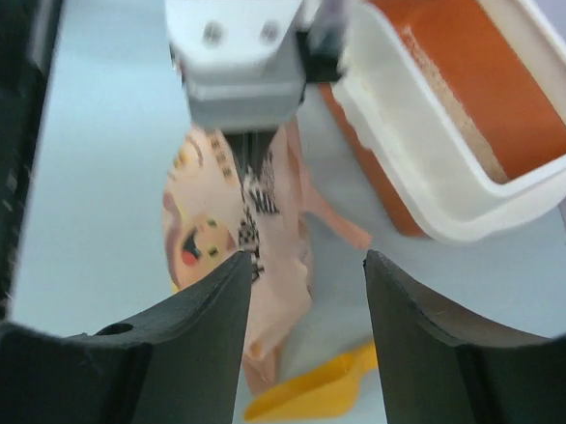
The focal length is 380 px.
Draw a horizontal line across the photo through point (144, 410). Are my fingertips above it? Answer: Yes.
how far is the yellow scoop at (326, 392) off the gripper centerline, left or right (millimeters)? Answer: Around 16 mm right.
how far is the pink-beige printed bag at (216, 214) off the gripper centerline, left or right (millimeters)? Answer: Around 77 mm left.
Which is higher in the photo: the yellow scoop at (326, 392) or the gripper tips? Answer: The gripper tips are higher in the photo.
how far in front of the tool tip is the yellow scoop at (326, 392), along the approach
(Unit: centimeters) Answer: Approximately 1.0 cm.
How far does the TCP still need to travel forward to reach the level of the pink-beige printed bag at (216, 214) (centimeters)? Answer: Roughly 12.0 cm ahead of the tips.
